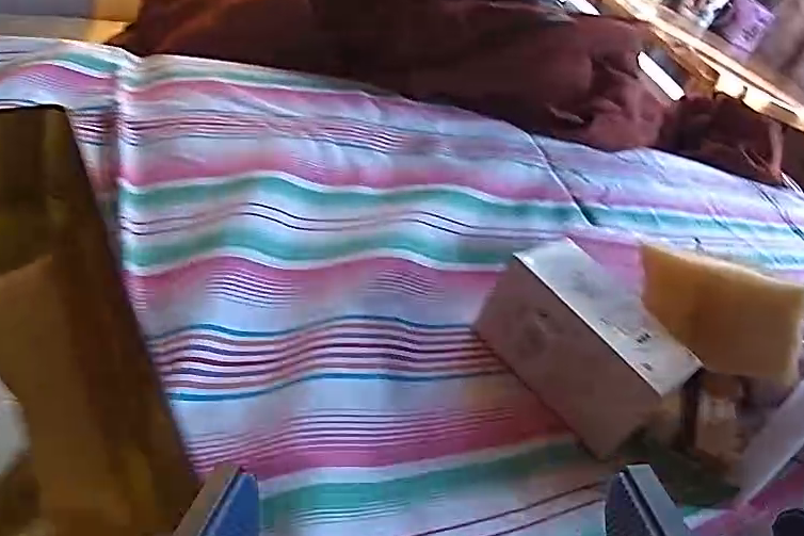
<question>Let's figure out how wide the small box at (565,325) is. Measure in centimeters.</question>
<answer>9.4</answer>
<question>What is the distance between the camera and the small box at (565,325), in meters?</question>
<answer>0.290</answer>
